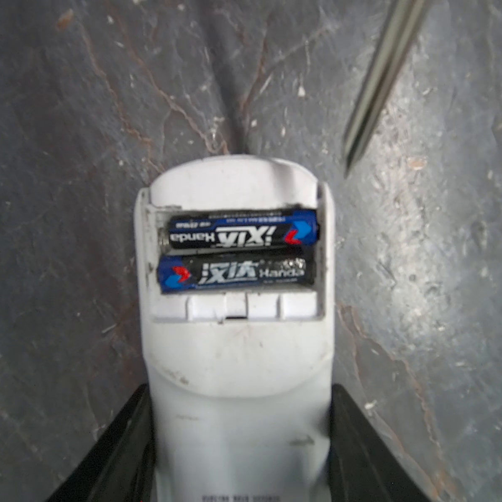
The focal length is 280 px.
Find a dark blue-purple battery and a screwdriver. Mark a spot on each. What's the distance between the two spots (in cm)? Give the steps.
Dark blue-purple battery: at (242, 231), depth ≈ 7.3 cm
Screwdriver: at (404, 18), depth ≈ 8.6 cm
Difference in the image plane ≈ 7.9 cm
Depth difference = 8.6 - 7.3 = 1.3 cm
Straight-line distance = √(difference in the image plane² + depth difference²) = √(7.9² + 1.3²) = 8.0 cm
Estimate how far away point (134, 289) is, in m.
0.098
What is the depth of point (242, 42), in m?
0.089
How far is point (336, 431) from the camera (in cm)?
7.9
